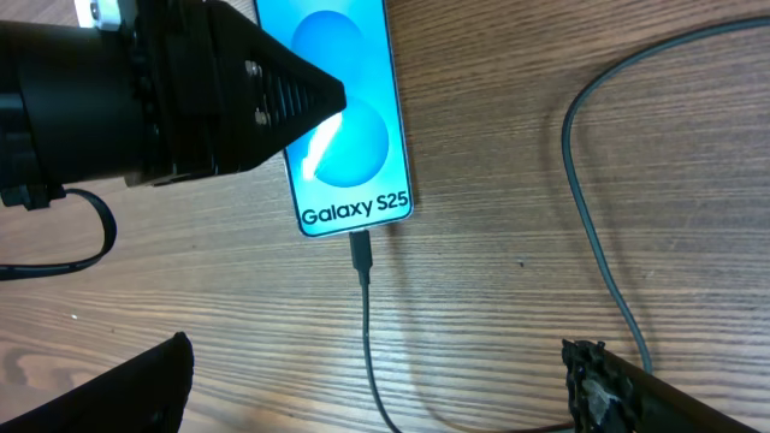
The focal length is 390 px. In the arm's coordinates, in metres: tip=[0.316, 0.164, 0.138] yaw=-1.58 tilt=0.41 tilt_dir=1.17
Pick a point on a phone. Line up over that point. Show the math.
Phone: at (345, 161)
Spot straight below the gripper: (478, 210)
Error right in the picture ≈ -0.069 m
Error up in the picture ≈ 0.029 m
Picture right, in the arm's axes = (cos(yaw), sin(yaw)) = (cos(-1.58), sin(-1.58)) = (-0.009, -1.000)
Picture up, in the arm's axes = (-sin(yaw), cos(yaw)) = (1.000, -0.009)
Move = error right × picture right + error up × picture up = -0.069 × (-0.009, -1.000) + 0.029 × (1.000, -0.009) = (0.030, 0.069) m
Target = tip + move = (0.316, 0.164) + (0.030, 0.069) = (0.346, 0.233) m
Distance to move = √(0.030² + 0.069²) = 0.075 m
Already lined up (within 0.02 m)? 0.075 ≥ 0.02, so no
